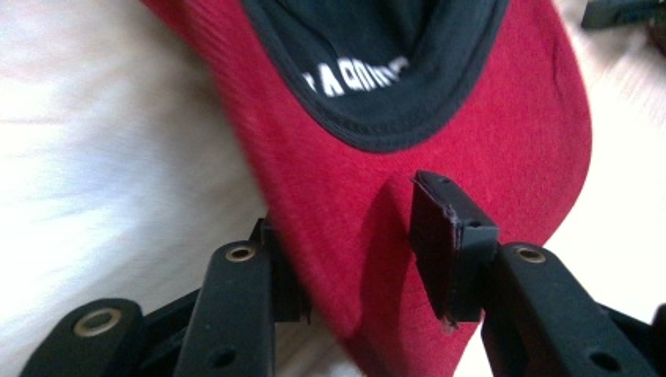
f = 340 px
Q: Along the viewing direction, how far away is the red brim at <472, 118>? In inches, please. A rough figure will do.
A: about 7 in
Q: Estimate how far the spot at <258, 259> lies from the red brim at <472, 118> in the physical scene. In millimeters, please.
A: about 141 mm
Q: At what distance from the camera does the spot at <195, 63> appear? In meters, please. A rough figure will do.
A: about 0.13 m
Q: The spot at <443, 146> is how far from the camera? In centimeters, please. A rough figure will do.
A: about 16 cm
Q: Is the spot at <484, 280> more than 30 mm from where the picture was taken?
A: yes
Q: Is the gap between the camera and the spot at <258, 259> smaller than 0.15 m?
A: yes
